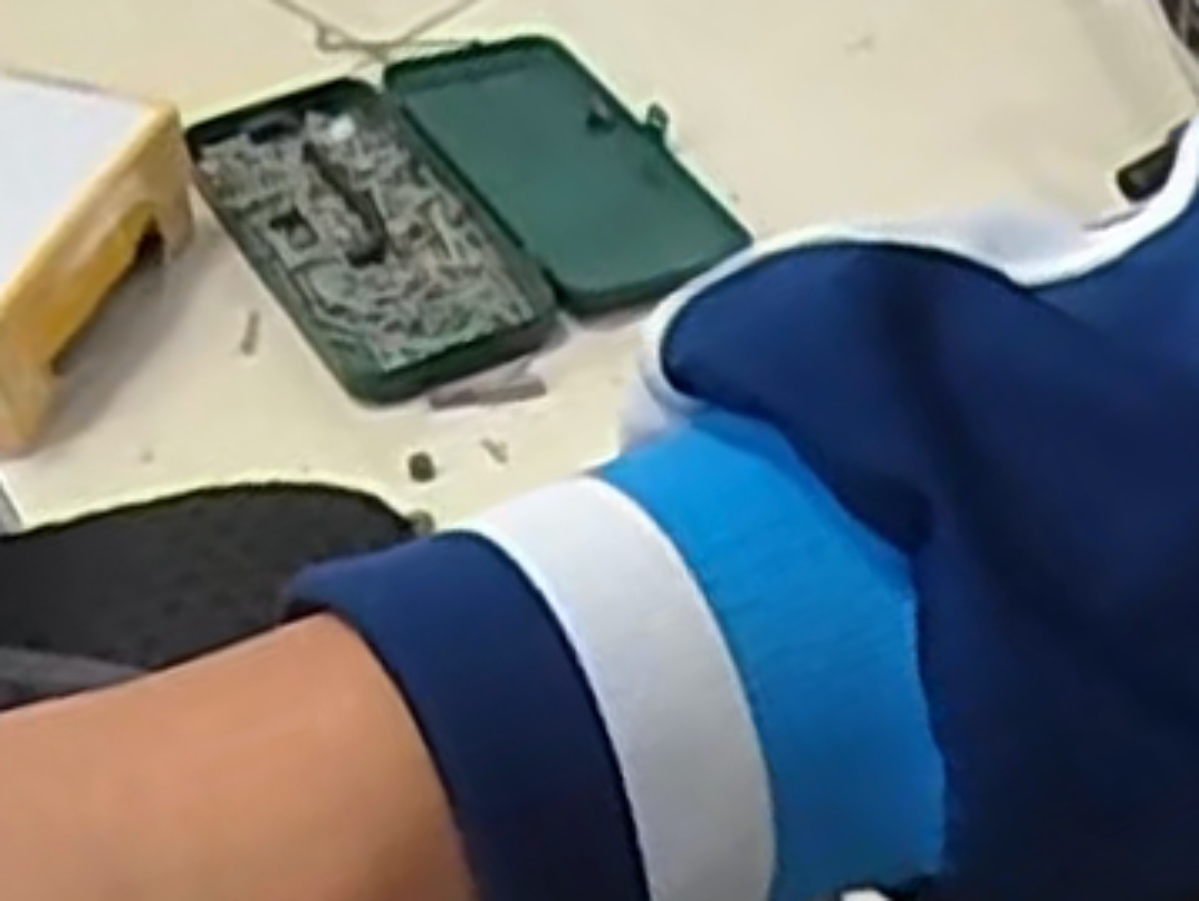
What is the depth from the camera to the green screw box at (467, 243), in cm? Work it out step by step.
Edges: (257, 276), (660, 124)
Physical span parallel to the image plane ≈ 23.9 cm
Apparent span = √((660 - 257)² + (276 - 124)²) = 431 px
Focal length ≈ 2270 px
Distance = focal length × physical span / apparent span = 2270 × 23.9 / 431 = 125.9 cm
